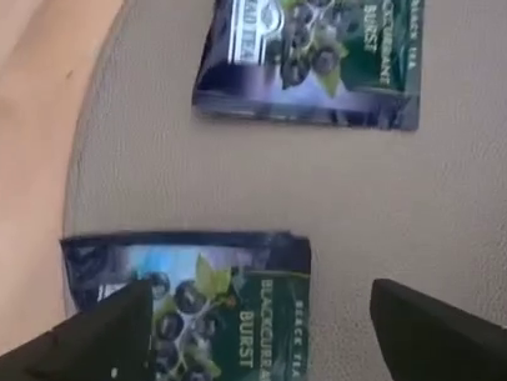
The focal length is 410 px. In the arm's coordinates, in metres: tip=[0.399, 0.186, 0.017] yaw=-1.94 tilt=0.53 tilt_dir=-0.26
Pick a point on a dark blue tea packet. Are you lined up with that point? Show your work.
Dark blue tea packet: pixel (206, 337)
Where the gripper would land: (265, 296)
Error right in the picture ≈ -0.018 m
Error up in the picture ≈ -0.012 m
Picture right, in the arm's axes = (cos(yaw), sin(yaw)) = (cos(-1.94), sin(-1.94)) = (-0.361, -0.933)
Picture up, in the arm's axes = (-sin(yaw), cos(yaw)) = (0.933, -0.361)
Move = error right × picture right + error up × picture up = -0.018 × (-0.361, -0.933) + (-0.012) × (0.933, -0.361) = (-0.005, 0.021) m
Goal = tip + move = (0.399, 0.186) + (-0.005, 0.021) = (0.394, 0.207) m
Length of the move = √((-0.005)² + 0.021²) = 0.022 m
Lined up (within 0.02 m)? 0.022 ≥ 0.02, so no
